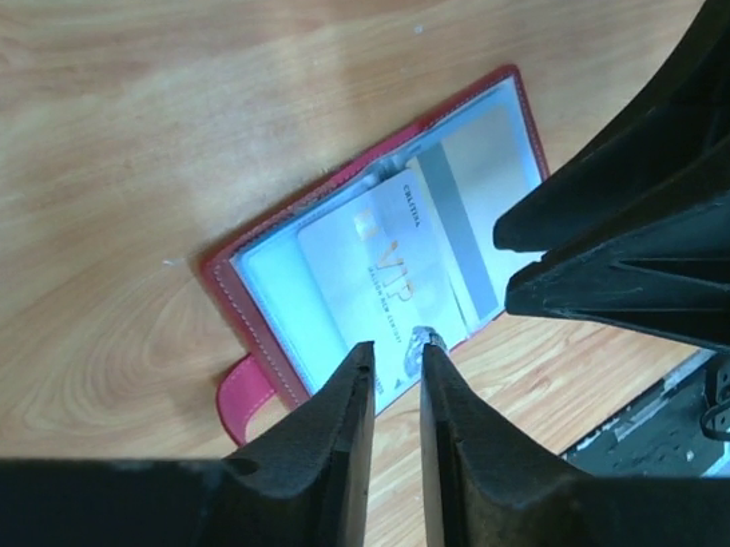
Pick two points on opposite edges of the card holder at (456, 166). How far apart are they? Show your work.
Actual size ≈ 16.7 cm
Edge pixels: (230, 372), (546, 168)
Apparent size = √((546 − 230)² + (372 − 168)²) = 376 px
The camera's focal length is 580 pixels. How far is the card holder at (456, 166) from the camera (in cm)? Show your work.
Depth = focal length × actual size ÷ apparent size = 580 × 16.7 ÷ 376 = 25.8 cm
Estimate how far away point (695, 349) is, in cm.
41.1
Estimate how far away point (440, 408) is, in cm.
9.9
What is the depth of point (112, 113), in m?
0.173
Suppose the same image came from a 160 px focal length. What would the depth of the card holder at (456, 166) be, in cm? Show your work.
Depth = focal length × actual size ÷ apparent size = 160 × 16.7 ÷ 376 = 7.1 cm
